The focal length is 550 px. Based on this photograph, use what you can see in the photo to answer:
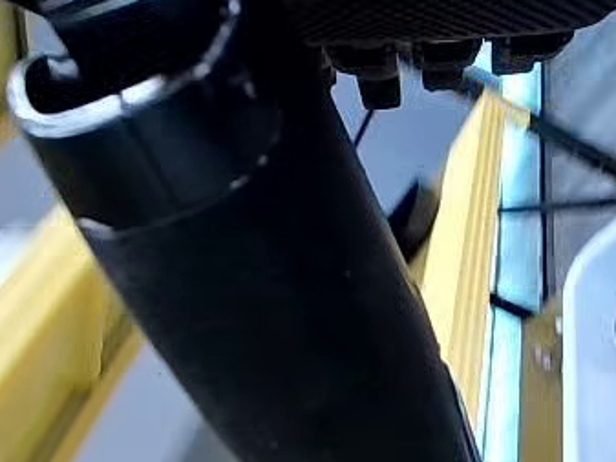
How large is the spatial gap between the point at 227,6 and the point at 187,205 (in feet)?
0.069

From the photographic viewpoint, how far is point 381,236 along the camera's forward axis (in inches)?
3.09

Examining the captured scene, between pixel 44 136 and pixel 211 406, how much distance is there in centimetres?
4.1

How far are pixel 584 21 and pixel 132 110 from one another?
0.184 ft

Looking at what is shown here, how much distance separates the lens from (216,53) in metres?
0.058

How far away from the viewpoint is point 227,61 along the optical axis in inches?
2.29

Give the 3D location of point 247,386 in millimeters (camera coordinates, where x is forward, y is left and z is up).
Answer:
(74, 8, -20)

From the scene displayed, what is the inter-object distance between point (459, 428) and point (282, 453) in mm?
31

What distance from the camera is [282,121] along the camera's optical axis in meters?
0.064

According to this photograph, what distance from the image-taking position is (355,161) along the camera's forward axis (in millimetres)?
75

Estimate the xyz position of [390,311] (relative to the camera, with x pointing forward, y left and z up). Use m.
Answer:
(0.078, -0.012, -0.011)

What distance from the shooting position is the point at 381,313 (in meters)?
0.077

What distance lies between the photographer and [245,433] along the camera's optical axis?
0.079 m

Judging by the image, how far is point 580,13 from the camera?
6.5cm

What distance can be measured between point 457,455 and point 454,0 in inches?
2.76

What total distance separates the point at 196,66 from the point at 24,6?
1.9 cm

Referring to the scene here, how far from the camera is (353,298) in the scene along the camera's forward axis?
2.88 inches

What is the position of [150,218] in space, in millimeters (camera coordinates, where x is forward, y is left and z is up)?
(64, 17, 1)
